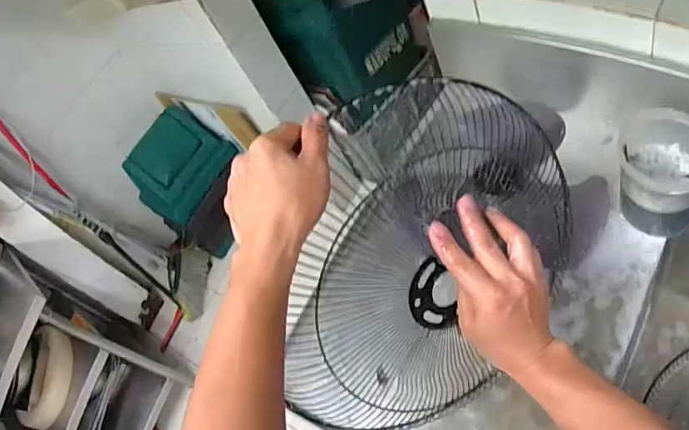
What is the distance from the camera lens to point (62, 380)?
1420mm

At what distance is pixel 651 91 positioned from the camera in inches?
29.79

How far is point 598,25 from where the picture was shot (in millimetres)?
674

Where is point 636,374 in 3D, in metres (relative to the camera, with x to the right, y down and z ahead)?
(0.547, 0.296, 0.820)

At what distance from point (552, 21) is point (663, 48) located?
0.179 metres

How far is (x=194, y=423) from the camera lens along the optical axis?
32.9cm

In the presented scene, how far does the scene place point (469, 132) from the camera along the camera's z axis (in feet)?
2.807

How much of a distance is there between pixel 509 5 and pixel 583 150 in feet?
0.906

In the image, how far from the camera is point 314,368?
0.774 metres

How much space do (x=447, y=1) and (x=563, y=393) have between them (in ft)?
2.215

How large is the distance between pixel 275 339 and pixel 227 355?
41mm

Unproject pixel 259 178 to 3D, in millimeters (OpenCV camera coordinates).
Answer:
(-69, -31, 409)

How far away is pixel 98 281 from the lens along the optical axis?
187.0 centimetres

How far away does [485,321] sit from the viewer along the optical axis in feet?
1.432

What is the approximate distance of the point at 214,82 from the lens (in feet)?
5.255

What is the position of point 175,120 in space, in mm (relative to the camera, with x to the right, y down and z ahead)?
(-614, -349, 1735)
